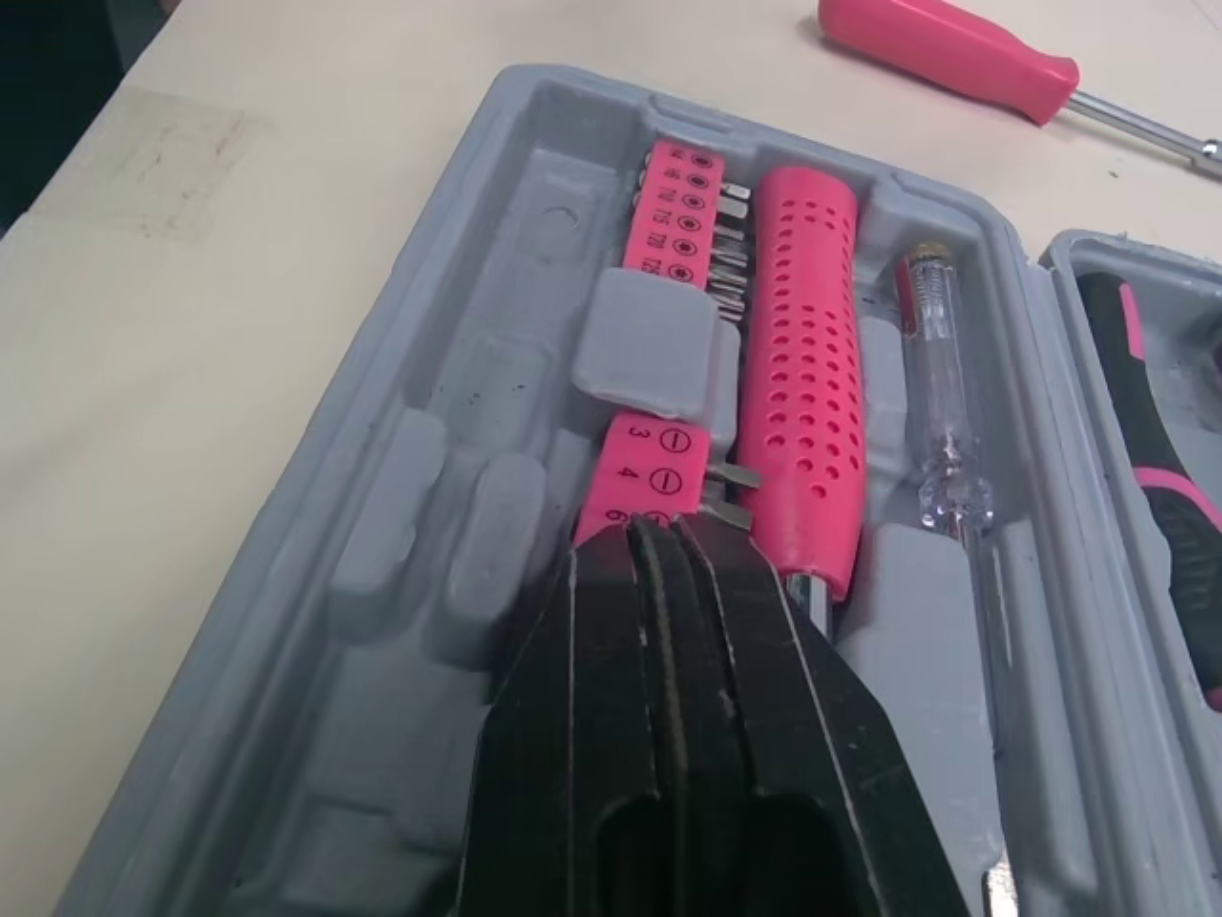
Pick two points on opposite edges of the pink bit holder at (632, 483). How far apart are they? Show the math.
Physical span ≈ 1.6 cm
Edge pixels: (594, 475), (702, 499)
Span in the image = √((702 - 594)² + (499 - 475)²) = 111 px
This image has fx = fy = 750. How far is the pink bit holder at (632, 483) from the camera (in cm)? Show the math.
Depth = focal length · physical span / span in the image = 750 · 1.6 / 111 = 10.8 cm
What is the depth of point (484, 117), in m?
0.15
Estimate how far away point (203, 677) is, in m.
0.08
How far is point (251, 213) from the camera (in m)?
0.14
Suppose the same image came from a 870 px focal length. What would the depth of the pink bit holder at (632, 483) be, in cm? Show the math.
Depth = focal length · physical span / span in the image = 870 · 1.6 / 111 = 12.5 cm
